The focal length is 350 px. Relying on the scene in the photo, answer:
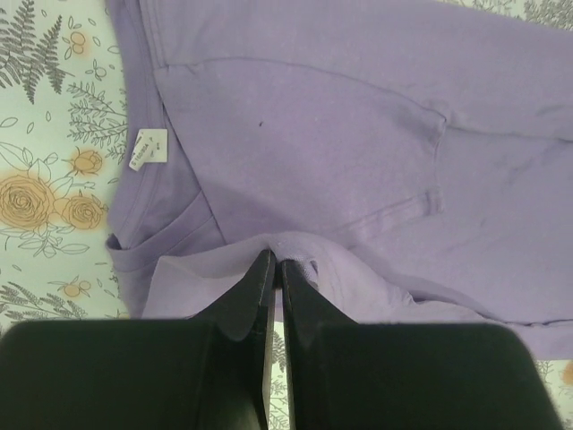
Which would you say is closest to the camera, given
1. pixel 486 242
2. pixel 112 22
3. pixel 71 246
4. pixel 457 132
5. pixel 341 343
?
pixel 341 343

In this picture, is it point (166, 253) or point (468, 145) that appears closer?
point (166, 253)

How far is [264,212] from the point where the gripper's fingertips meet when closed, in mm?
145

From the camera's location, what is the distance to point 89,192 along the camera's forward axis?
0.27 m

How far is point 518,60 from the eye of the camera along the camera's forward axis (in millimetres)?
300

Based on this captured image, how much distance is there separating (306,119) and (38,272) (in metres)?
0.24

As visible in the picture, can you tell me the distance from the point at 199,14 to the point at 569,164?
1.183ft

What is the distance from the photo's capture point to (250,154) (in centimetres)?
27.9

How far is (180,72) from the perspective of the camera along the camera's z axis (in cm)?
25.3

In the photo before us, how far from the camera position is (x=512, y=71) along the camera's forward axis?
301mm

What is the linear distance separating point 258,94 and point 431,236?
20.4cm

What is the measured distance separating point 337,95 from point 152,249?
19.2 centimetres

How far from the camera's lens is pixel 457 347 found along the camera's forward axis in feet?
0.11

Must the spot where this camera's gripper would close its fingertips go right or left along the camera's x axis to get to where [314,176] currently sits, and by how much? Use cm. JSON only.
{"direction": "right", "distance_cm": 3.1}

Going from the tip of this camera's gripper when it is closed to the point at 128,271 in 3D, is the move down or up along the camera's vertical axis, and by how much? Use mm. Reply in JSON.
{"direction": "down", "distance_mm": 25}

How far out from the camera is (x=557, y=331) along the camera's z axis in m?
0.39

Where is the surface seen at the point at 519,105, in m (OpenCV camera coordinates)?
(0.216, -0.101, 0.311)

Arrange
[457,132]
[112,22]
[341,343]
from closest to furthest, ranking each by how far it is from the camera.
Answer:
1. [341,343]
2. [112,22]
3. [457,132]

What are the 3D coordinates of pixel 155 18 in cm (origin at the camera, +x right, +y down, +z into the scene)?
(-8.3, -13.4, 23.3)

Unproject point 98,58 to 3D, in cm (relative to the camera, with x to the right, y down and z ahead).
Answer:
(-12.6, -11.1, 24.3)

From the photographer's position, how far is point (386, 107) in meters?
0.29

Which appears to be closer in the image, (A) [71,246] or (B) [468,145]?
(A) [71,246]

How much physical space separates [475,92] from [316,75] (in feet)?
0.47

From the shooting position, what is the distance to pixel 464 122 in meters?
0.31

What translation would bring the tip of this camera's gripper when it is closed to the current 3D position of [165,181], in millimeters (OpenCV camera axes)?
(-87, -46, 121)

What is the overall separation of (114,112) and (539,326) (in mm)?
473

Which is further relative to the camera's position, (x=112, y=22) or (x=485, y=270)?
(x=485, y=270)
